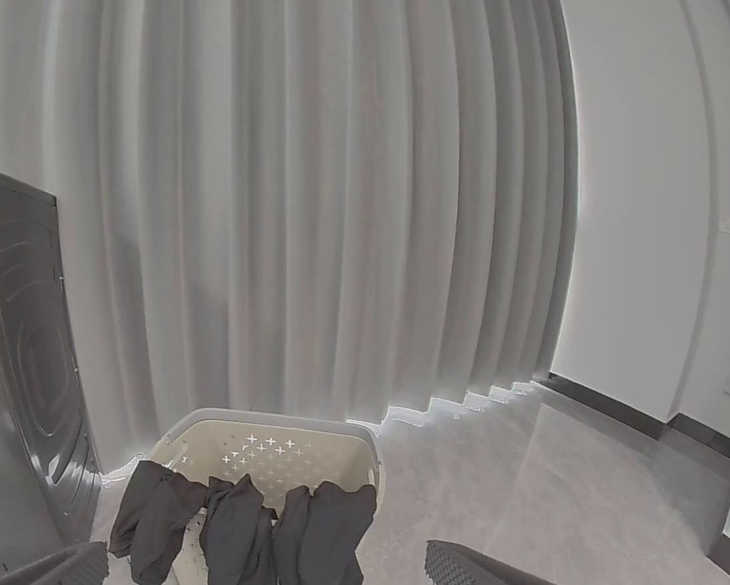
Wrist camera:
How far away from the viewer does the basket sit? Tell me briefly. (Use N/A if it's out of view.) I'd estimate 63.4 centimeters.
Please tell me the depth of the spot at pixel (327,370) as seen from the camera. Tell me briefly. I'd estimate 116.8 centimeters.
